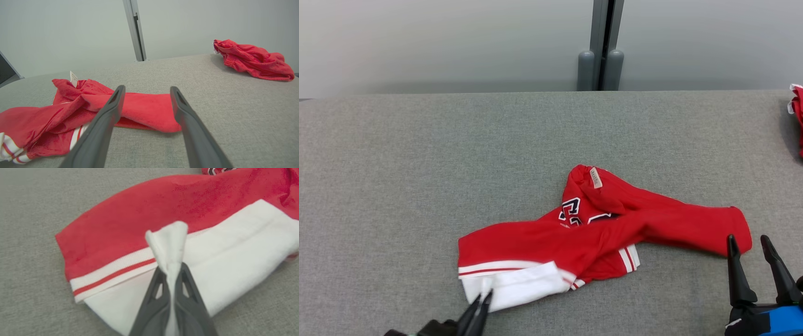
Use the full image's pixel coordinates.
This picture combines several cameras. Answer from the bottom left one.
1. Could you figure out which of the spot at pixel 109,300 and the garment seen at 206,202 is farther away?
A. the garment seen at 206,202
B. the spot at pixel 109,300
A
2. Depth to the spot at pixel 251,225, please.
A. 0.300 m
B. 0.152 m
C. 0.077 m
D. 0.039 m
B
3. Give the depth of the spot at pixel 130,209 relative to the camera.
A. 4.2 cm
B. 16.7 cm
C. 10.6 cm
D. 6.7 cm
B
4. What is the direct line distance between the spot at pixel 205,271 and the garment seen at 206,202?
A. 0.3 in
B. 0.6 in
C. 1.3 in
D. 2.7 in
D
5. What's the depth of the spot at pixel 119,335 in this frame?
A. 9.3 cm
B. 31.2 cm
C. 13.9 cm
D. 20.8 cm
C
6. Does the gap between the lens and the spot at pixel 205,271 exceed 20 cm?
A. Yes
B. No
B
